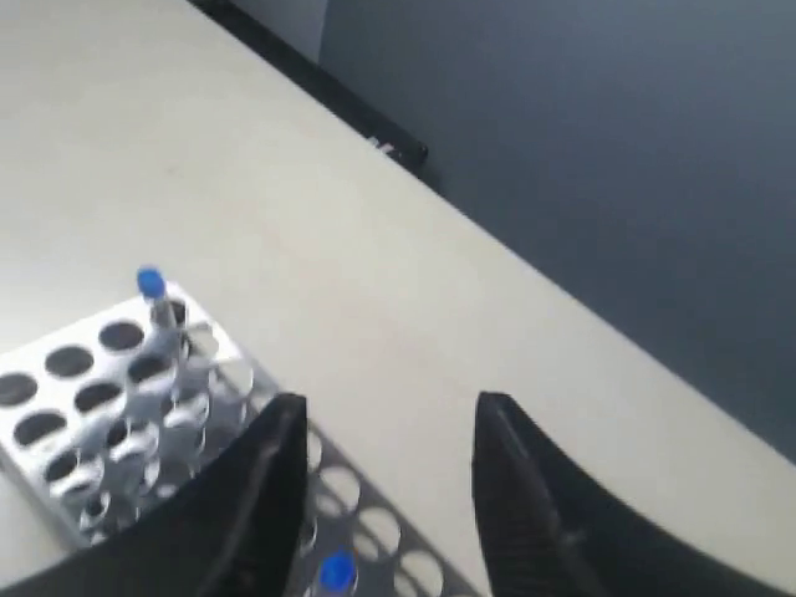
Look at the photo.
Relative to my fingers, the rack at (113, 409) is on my left.
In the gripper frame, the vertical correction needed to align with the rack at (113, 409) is 87 mm down.
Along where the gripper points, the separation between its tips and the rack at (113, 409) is 146 mm.
